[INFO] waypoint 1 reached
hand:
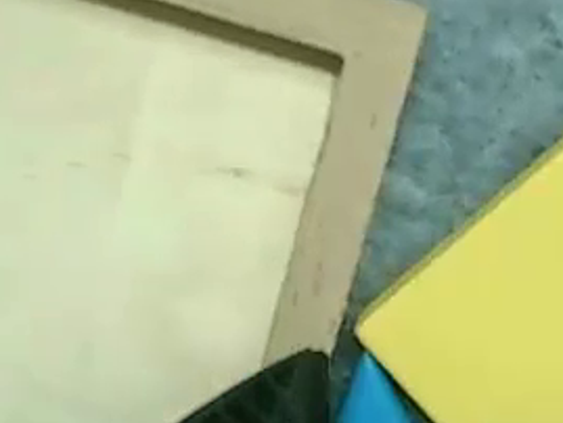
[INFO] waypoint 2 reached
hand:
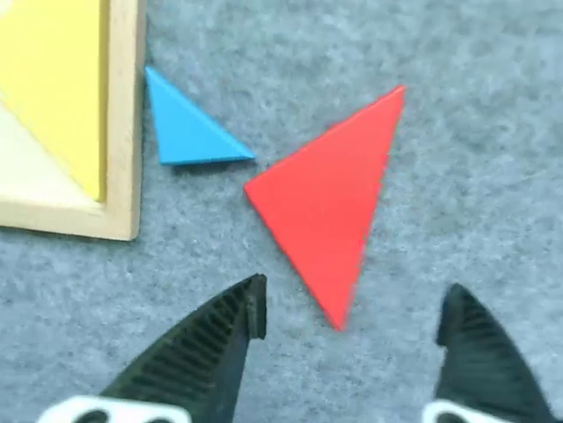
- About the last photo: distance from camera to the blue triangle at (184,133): 14.1cm
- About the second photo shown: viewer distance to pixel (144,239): 15.8cm
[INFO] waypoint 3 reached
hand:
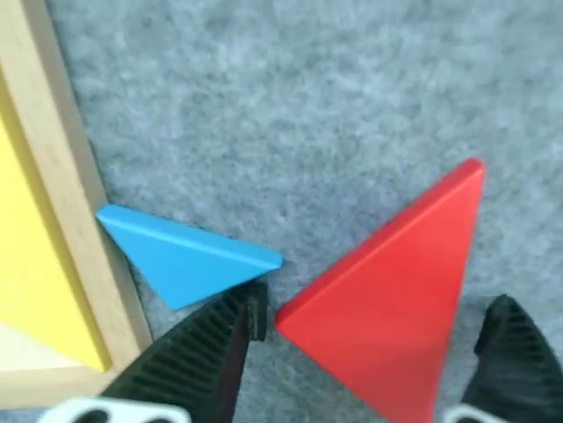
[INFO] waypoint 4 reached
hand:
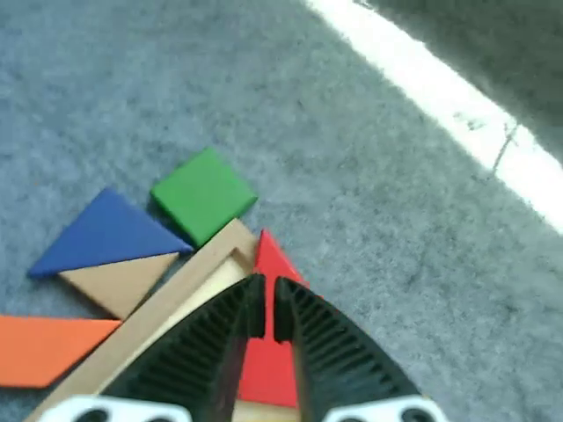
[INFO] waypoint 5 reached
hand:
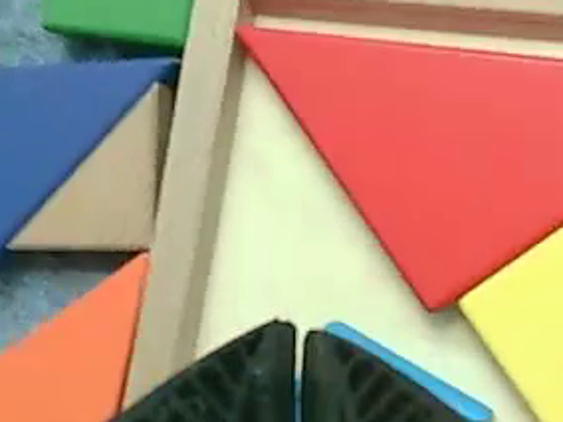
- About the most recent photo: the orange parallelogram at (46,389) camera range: 18.5cm
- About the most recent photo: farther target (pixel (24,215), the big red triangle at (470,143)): Pixel (24,215)
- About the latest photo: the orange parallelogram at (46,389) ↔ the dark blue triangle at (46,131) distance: 5.2cm
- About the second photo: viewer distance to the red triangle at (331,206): 14.5cm
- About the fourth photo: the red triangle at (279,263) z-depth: 17.3cm
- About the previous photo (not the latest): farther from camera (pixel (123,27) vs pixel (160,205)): Pixel (123,27)
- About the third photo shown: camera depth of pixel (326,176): 10.0cm
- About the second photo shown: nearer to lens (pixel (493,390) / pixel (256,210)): Pixel (493,390)
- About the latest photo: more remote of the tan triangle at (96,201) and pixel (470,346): The tan triangle at (96,201)
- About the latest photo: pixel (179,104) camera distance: 17.8cm
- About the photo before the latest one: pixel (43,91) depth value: 19.3cm
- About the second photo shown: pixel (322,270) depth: 15.0cm
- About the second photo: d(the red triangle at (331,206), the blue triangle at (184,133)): 5.9cm
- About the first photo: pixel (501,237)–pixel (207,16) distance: 5.0cm
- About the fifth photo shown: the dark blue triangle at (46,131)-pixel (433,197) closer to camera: Pixel (433,197)
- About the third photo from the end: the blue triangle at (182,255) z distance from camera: 10.1cm
